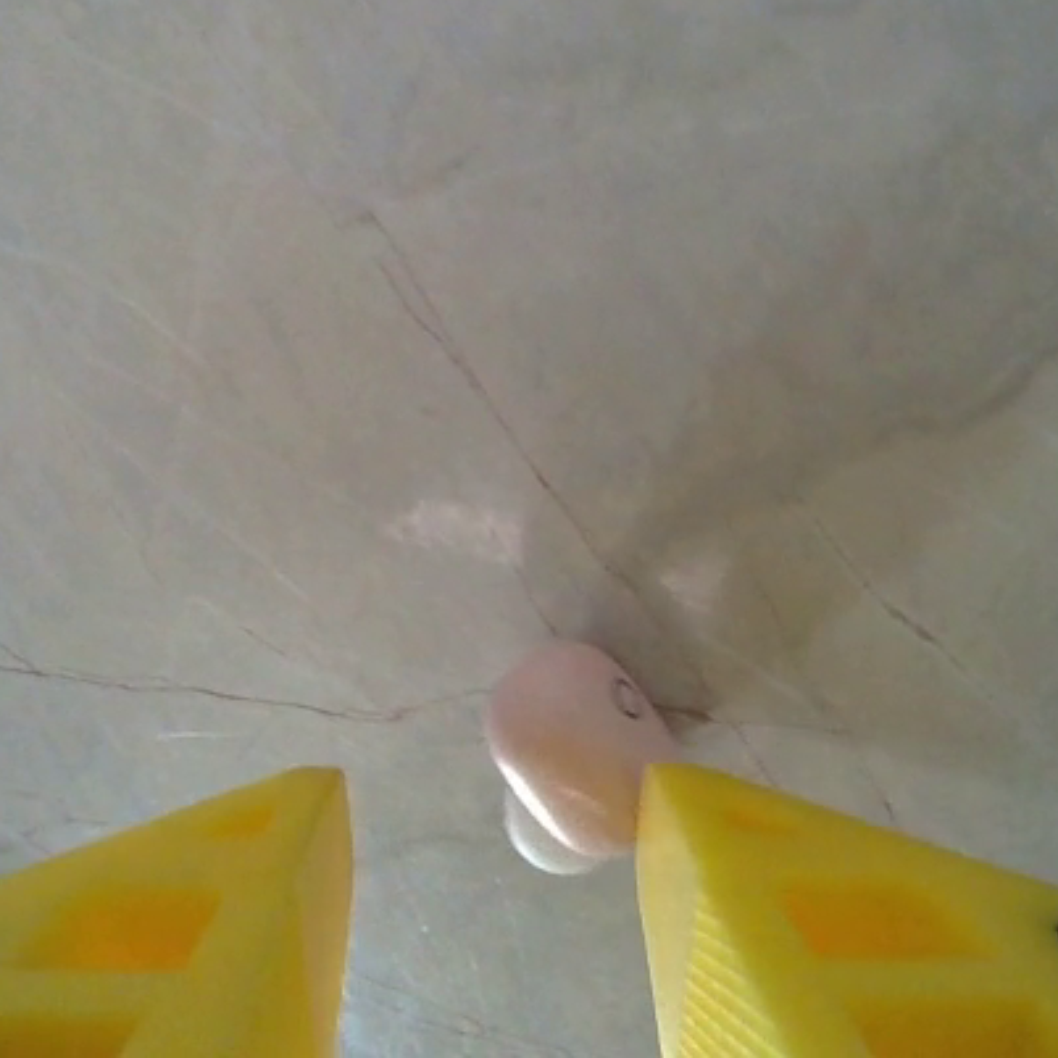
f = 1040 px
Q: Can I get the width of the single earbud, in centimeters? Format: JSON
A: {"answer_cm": 1.7}
